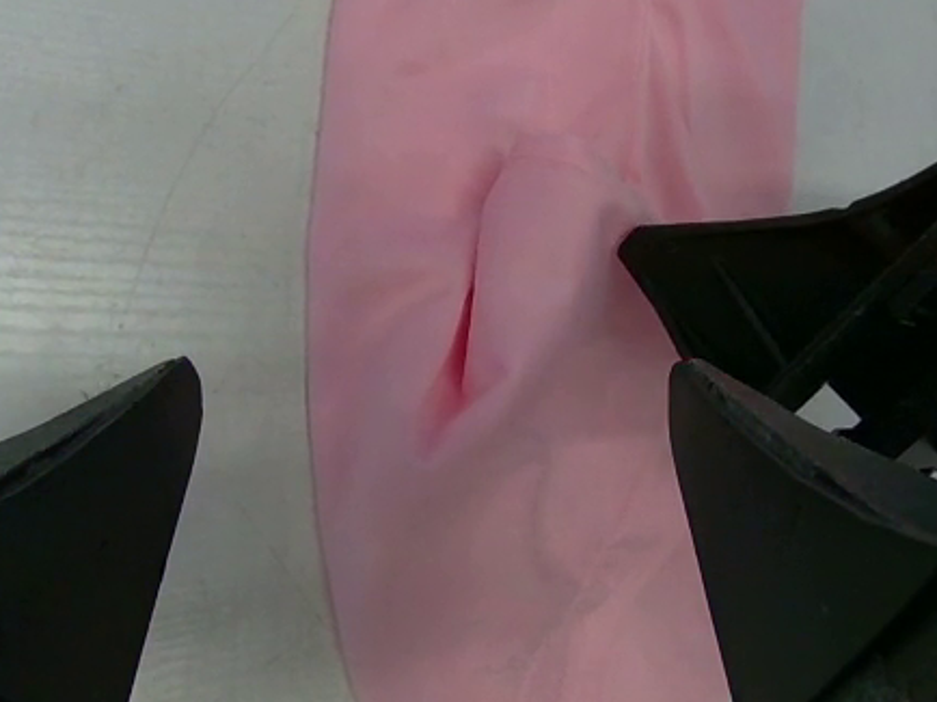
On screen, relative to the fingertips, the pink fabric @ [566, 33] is higher.
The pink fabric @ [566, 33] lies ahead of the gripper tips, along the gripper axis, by 0.20 m.
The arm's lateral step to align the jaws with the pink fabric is 0.04 m to the right.
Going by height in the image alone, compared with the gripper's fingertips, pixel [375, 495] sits lower.
